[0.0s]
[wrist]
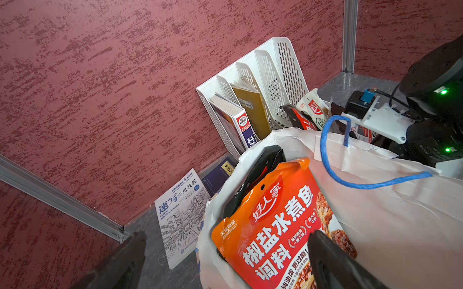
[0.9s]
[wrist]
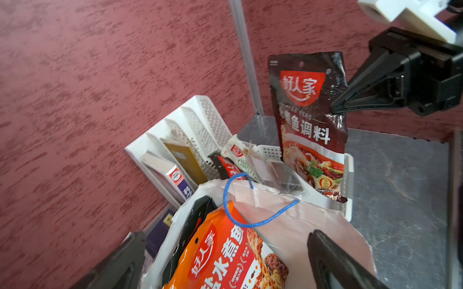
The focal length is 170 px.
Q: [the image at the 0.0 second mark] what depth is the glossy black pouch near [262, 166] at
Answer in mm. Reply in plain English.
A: The depth is 269 mm.
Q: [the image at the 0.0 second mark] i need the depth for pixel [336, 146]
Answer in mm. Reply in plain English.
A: 238 mm or so.
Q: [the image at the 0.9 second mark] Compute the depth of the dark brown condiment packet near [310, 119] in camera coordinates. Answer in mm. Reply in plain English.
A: That's 266 mm.
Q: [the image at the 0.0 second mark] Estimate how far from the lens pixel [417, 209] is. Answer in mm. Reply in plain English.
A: The camera is 195 mm from pixel [417, 209].
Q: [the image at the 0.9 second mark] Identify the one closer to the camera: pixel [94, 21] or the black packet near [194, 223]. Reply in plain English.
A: The nearer one is the black packet near [194, 223].
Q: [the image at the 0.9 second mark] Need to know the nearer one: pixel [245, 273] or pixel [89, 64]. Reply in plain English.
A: Pixel [245, 273] is the nearer one.
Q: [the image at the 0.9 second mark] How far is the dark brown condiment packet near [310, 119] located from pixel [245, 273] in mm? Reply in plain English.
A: roughly 280 mm
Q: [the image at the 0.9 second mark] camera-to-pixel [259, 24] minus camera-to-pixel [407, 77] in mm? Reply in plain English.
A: 538 mm.
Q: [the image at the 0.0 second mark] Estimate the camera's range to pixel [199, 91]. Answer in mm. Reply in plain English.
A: The depth is 517 mm.
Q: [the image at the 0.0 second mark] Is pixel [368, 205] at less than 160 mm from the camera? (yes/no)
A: no
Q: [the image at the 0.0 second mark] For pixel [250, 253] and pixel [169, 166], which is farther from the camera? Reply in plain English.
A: Pixel [169, 166] is more distant.
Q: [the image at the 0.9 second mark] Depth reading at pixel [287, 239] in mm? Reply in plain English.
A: 330 mm or so.
